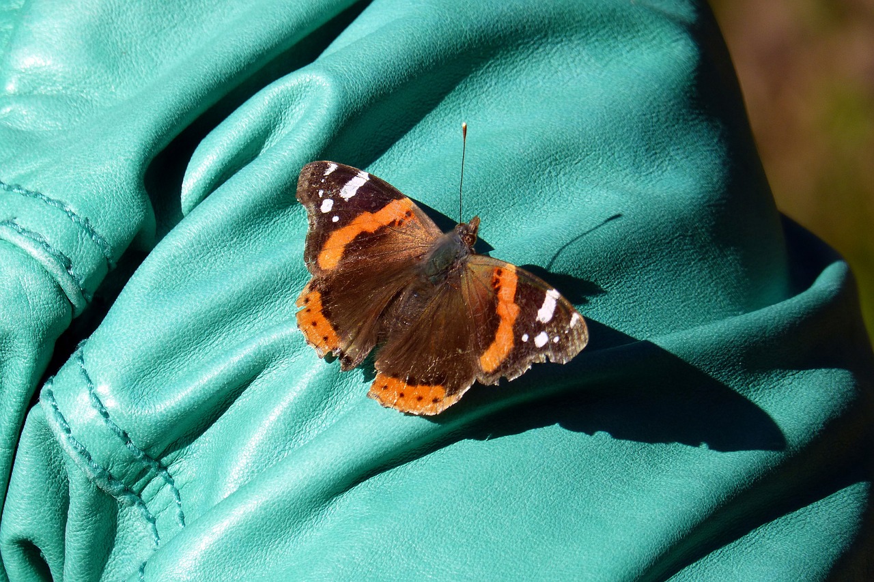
estimated 3D distance, the butterfly seen at (420,295) to the spot at (707,300)	5 centimetres.
the butterfly wing seen at (473,335) depth (from camera)	21 centimetres.
the spot at (700,84) depth (from camera)	23 centimetres.
the butterfly seen at (420,295) distance from lens	22 centimetres.
spatial distance the butterfly wing seen at (473,335) to the spot at (33,149)	8 centimetres.
